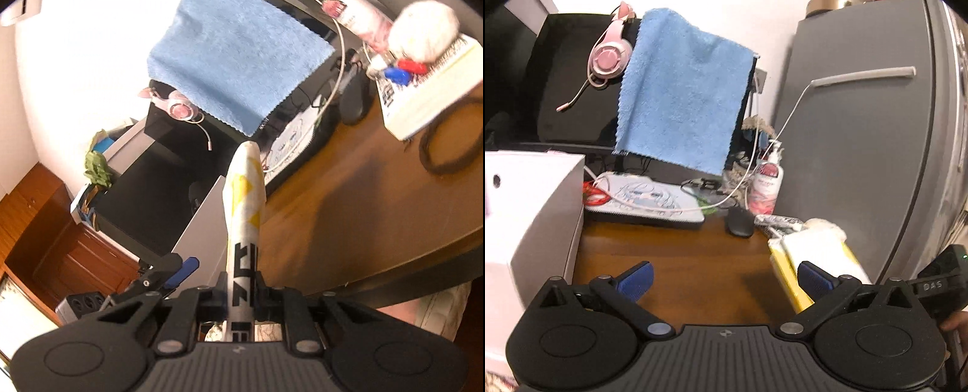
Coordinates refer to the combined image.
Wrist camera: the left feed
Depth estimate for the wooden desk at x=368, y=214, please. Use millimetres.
167
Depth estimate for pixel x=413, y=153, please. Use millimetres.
149
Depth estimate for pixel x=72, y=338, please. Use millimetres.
44
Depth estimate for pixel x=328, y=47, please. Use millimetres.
396
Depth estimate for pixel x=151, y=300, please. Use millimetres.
76
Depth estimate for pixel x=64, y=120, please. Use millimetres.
1126
